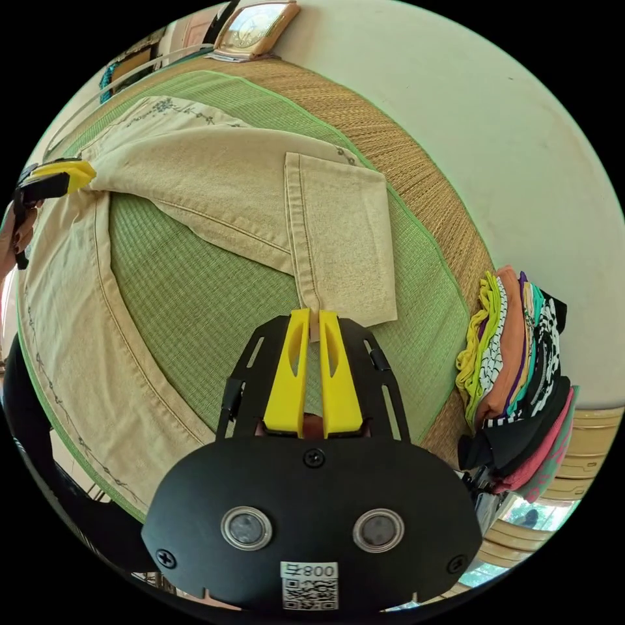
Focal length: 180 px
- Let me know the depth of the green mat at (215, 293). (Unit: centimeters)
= 13.5
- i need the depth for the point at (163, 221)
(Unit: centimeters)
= 12.0
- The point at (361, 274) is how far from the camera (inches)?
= 6.8
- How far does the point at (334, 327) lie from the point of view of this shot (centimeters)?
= 10.1
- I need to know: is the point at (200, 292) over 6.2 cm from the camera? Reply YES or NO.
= YES
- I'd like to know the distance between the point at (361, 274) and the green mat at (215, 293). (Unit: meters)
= 0.133
